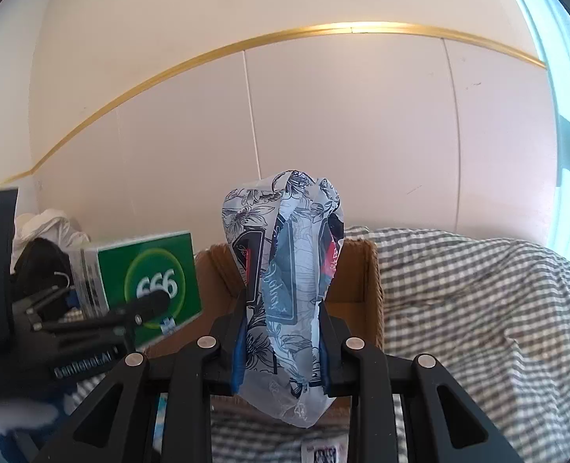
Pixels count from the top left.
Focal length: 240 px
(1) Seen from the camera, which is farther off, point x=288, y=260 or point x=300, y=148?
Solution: Point x=300, y=148
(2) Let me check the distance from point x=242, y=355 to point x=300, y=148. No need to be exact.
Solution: ~16 inches
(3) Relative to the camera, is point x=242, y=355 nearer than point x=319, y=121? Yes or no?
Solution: Yes
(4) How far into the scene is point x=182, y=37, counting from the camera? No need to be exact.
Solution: ~15 inches
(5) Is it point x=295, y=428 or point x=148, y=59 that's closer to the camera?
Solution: Point x=295, y=428
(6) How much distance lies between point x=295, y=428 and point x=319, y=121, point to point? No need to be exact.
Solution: ~20 inches
